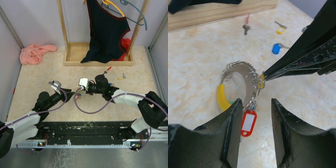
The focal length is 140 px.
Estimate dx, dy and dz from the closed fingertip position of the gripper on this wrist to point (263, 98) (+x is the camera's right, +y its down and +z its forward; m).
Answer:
(0.020, 0.013, 0.164)

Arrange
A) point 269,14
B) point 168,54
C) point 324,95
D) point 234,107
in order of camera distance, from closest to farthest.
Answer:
point 234,107 → point 168,54 → point 324,95 → point 269,14

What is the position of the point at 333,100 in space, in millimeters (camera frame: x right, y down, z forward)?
(225, 46, 368)

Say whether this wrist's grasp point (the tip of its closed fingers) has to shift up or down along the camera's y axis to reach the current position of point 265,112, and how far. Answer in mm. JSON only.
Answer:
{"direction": "down", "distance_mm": 42}

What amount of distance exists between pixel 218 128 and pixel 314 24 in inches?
5.48

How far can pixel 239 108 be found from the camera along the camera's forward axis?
4.76 inches

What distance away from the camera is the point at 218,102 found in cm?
27.5

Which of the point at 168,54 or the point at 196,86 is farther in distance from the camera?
the point at 168,54

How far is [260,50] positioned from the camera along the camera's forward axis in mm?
404

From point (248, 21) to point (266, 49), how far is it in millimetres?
135

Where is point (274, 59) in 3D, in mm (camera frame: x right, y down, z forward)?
(65, -71, 398)

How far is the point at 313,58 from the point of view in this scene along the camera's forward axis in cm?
15.2

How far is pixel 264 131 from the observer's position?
10.61 inches

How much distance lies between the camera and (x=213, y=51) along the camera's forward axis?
354 millimetres

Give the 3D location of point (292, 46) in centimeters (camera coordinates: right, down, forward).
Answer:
(5.0, -4.6, 16.7)

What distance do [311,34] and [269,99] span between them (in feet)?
0.630

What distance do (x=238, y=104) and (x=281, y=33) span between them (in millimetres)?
433

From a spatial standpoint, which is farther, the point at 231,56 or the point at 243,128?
the point at 231,56

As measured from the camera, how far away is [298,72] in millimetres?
204

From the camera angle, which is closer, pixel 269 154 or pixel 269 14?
pixel 269 154

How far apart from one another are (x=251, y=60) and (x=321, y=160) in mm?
343

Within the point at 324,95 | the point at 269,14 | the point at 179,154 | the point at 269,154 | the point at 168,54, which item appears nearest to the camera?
the point at 179,154

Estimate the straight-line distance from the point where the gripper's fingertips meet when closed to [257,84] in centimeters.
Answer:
6.9

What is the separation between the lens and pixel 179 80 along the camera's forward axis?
0.284 metres

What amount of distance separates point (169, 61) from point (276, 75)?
0.246m

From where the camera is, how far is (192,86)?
0.931 feet

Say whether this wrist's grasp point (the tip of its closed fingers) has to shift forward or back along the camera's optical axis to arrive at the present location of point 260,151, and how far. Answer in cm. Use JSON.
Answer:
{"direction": "forward", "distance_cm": 9.8}
